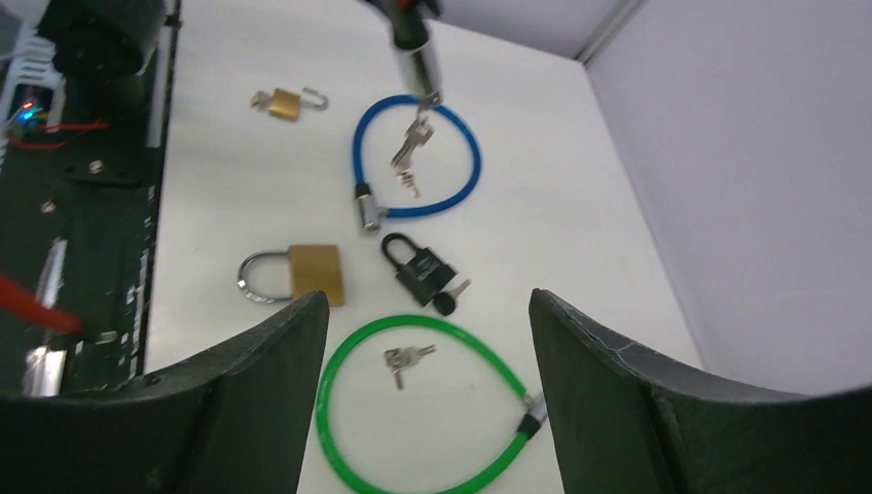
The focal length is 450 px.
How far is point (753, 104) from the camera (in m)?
0.631
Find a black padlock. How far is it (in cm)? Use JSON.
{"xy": [425, 275], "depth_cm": 48.9}
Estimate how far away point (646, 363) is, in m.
0.085
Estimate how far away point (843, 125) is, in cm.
53.9
